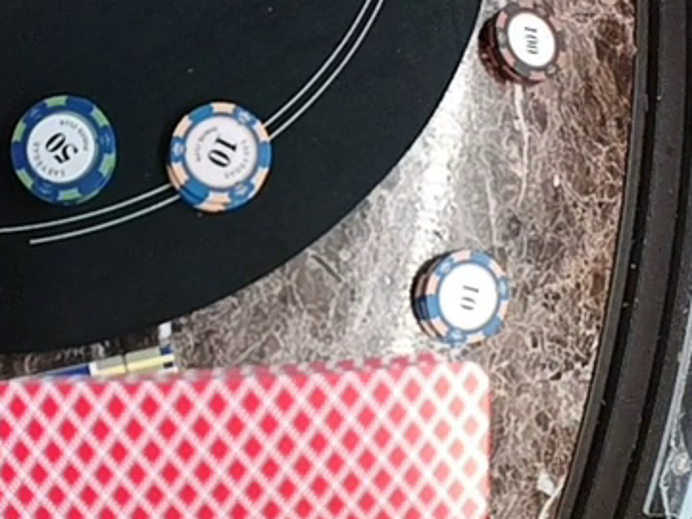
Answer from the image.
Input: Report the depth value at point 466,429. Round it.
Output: About 8 cm from the camera.
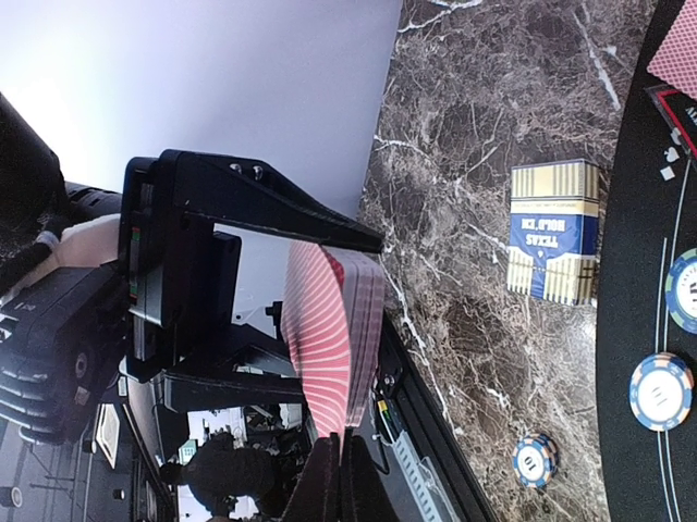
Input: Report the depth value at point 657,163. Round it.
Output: About 15 cm from the camera.
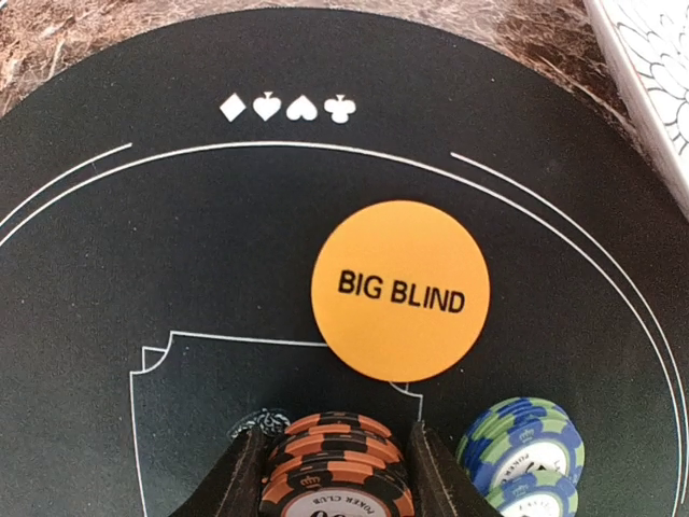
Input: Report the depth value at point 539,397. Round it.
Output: About 10 cm from the camera.
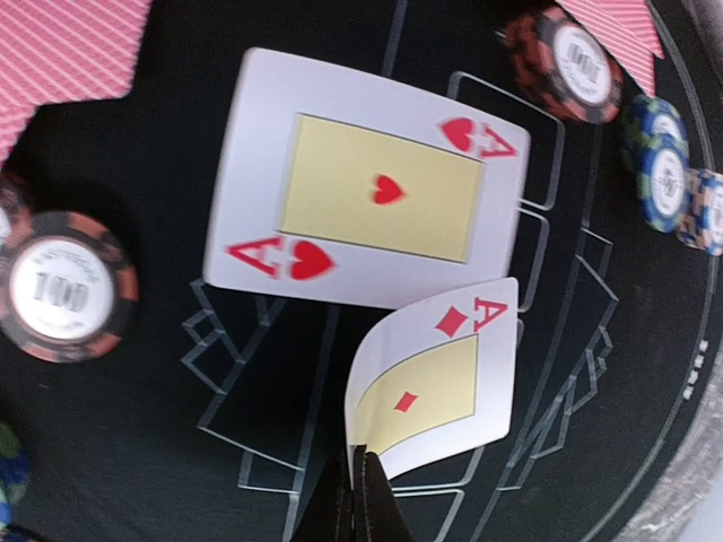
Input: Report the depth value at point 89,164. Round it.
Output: About 8 cm from the camera.
